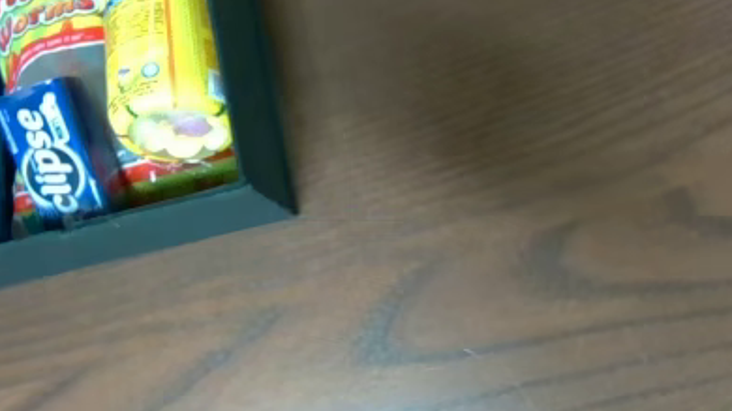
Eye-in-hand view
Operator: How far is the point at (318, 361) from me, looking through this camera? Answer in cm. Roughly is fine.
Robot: ~31 cm
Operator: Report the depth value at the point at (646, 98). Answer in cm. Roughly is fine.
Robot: ~31 cm
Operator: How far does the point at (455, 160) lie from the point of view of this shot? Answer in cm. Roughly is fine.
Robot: ~32 cm
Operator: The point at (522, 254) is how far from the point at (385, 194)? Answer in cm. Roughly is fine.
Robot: ~8 cm
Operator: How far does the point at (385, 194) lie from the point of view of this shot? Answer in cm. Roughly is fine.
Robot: ~32 cm
